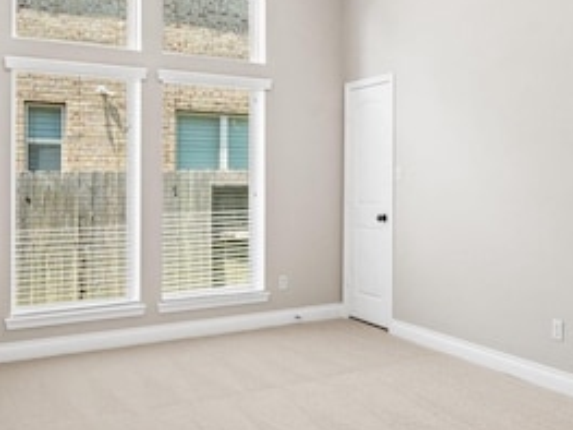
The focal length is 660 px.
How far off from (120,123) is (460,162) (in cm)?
261

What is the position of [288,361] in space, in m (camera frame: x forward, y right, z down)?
(4.73, 0.03, 1.01)

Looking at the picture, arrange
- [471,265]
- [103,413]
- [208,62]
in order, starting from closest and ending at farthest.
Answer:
[103,413], [471,265], [208,62]

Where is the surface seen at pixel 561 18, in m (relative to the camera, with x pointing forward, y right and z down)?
(3.80, 1.66, -1.18)

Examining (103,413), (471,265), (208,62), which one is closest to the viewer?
(103,413)

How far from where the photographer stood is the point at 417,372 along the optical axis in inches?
173

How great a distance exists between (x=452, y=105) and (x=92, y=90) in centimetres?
270

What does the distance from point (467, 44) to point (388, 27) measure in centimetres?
101

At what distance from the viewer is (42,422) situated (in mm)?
3716

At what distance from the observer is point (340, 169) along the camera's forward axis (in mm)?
6080

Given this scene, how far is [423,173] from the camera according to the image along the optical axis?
5.06 metres

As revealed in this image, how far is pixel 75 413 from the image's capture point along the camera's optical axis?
12.5ft

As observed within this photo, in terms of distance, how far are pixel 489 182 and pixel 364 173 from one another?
5.13ft

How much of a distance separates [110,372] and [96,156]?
1626 mm

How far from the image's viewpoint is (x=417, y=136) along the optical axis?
510 centimetres

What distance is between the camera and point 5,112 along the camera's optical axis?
4.82 m

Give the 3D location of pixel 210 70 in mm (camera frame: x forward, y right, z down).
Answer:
(5479, -611, -1192)

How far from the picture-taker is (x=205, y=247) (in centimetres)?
565

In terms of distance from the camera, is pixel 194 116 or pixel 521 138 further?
pixel 194 116

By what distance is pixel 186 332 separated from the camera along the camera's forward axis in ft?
17.9

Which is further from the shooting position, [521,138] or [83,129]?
[83,129]

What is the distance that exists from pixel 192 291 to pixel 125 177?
3.54 feet

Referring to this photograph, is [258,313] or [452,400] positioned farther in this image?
[258,313]
